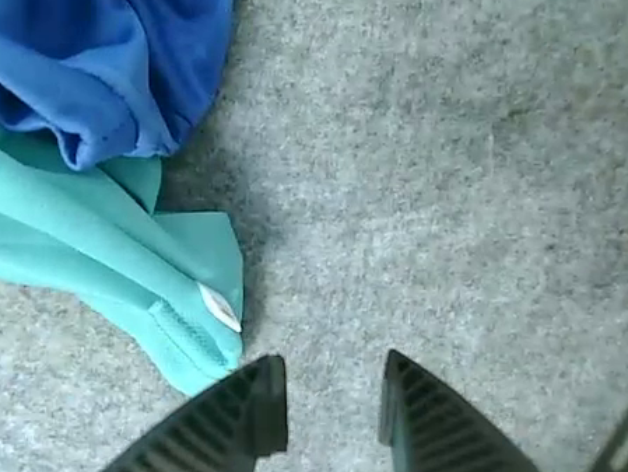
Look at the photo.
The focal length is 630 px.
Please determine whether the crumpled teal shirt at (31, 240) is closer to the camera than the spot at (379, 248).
Yes
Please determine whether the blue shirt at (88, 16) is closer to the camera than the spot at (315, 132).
Yes
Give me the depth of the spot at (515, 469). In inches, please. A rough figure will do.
The depth is 4 in.
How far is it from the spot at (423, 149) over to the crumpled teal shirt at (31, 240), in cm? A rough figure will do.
Just about 12 cm.
